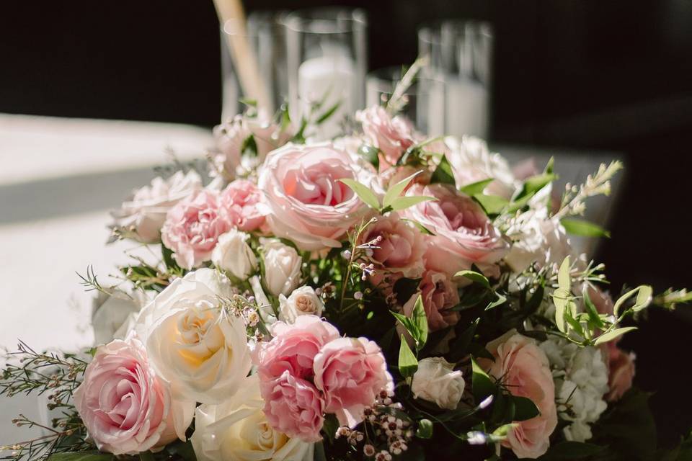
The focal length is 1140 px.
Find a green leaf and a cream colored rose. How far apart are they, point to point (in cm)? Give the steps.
Green leaf: pixel (419, 323), depth ≈ 79.8 cm
Cream colored rose: pixel (196, 338), depth ≈ 75.9 cm
Gap in the image plane ≈ 15.1 cm
Depth gap = 79.8 − 75.9 = 3.9 cm
Total distance = √(gap in the image plane² + depth gap²) = √(15.1² + 3.9²) = 15.6 cm
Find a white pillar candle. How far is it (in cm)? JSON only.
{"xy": [327, 88], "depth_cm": 144.0}
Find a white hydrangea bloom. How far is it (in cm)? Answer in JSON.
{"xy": [577, 385], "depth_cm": 86.0}
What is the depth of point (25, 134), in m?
1.710
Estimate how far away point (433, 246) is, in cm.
85.5
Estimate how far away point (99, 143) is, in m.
1.680
